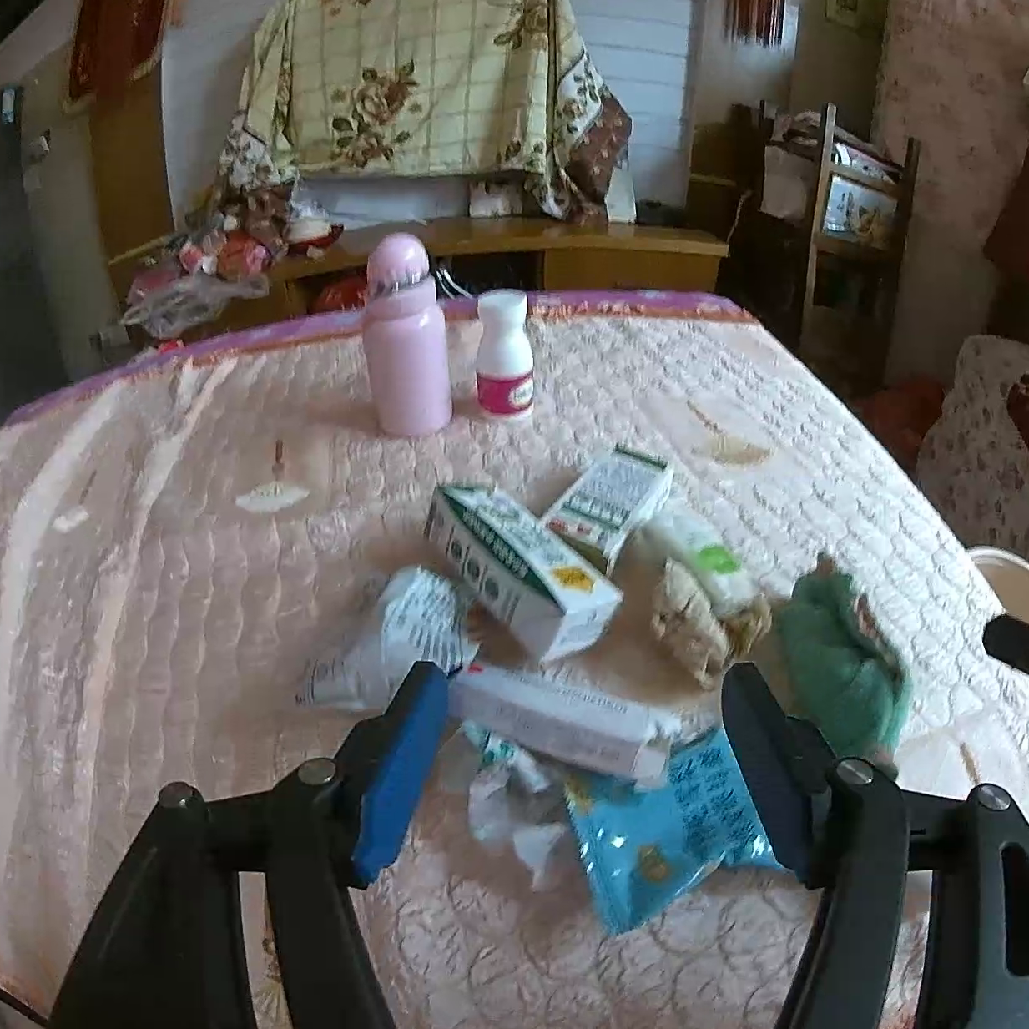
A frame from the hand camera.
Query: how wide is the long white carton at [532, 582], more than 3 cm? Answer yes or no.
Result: Yes.
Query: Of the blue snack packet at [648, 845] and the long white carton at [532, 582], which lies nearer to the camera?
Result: The nearer one is the blue snack packet.
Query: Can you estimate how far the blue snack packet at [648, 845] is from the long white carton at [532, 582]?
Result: They're about 13.3 cm apart.
